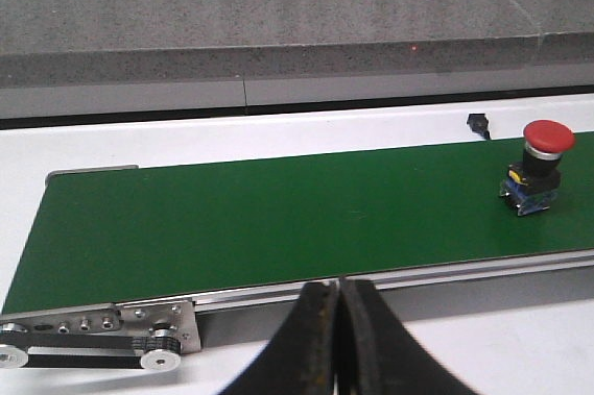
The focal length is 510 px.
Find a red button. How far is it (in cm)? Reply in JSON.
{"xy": [546, 136], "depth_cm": 39.3}
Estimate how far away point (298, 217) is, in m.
0.43
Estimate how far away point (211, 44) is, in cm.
59.0
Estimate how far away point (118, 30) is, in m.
0.61
